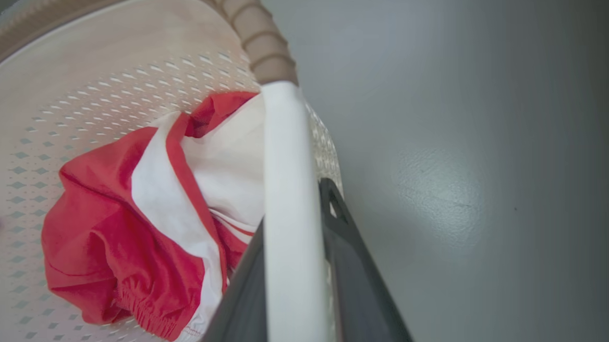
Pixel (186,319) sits 16.7 cm from the camera.
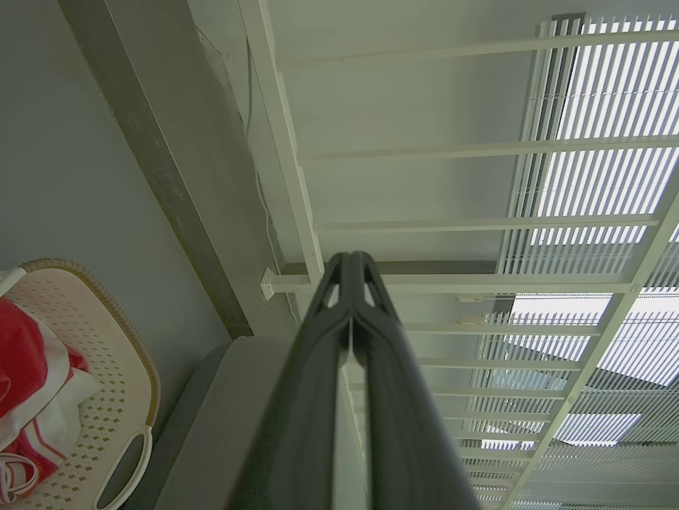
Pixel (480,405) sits 143.9 cm from the camera.
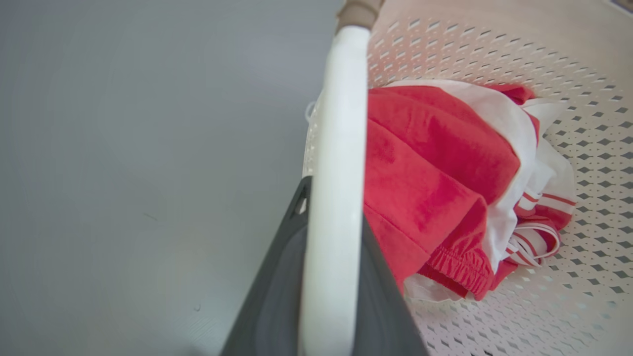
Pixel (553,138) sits 20.8 cm from the camera.
